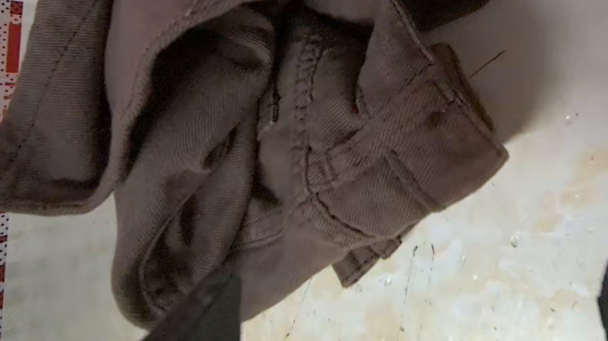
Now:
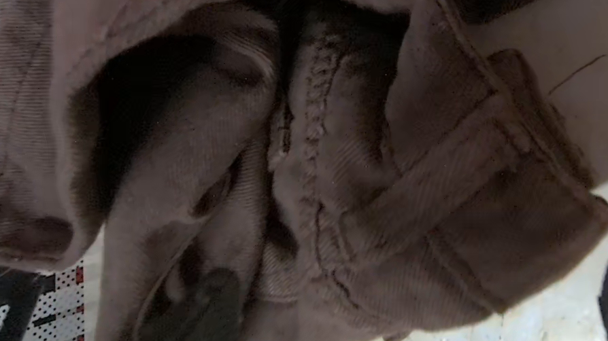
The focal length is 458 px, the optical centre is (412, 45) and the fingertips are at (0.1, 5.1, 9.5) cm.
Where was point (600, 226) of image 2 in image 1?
[497, 153]
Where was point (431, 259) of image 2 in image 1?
[389, 172]
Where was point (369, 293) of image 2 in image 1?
[343, 204]
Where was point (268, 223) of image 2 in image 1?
[253, 182]
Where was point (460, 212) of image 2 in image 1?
[409, 137]
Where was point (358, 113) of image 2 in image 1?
[339, 82]
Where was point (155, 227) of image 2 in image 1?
[173, 172]
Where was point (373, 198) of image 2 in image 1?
[350, 136]
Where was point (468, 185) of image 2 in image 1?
[415, 119]
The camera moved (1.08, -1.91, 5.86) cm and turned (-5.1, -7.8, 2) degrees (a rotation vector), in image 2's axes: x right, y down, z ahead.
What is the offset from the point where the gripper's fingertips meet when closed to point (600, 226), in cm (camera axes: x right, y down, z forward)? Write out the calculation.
Same point in image 1: (497, 153)
Lens distortion: small
Corrected for the turn = (497, 153) rotated by (5.1, 7.8, -2) degrees = (565, 110)
Disparity in y = 110 - 226 = -116 px
Pixels from centre = 110 - 45 = 65 px
Depth = (focal length * move down - pixels from centre * move ahead) / disparity = (458 * (-1.91) - 65 * 5.86) / (-116) = (-874.78 - 380.9) / (-116) = -1255.68 / (-116) = 10.8 cm
Right of the camera ~ 4.5 cm
Down from the camera ~ 4.0 cm
From the fingertips = (right, down, depth) - fingertips = (4.5, 4.0, 10.8) - (0.1, 5.1, 9.5) = (4.4, -1.1, 1.3) cm
Is that point where the fingertips would close? no
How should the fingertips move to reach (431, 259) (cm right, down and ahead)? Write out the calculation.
Same point in image 1: (389, 172)
Lens distortion: small
Corrected for the turn = (389, 172) rotated by (5.1, 7.8, -2) degrees = (455, 129)
Disparity in y = 129 - 259 = -130 px
Pixels from centre = 129 - 45 = 84 px
Depth = (focal length * move down - pixels from centre * move ahead) / disparity = (458 * (-1.91) - 84 * 5.86) / (-130) = (-874.78 - 492.24) / (-130) = -1367.02 / (-130) = 10.5 cm
Right of the camera ~ 0.4 cm
Down from the camera ~ 4.6 cm
From the fingertips = (right, down, depth) - fingertips = (0.4, 4.6, 10.5) - (0.1, 5.1, 9.5) = (0.3, -0.5, 1.0) cm
Is that point where the fingertips would close? maybe
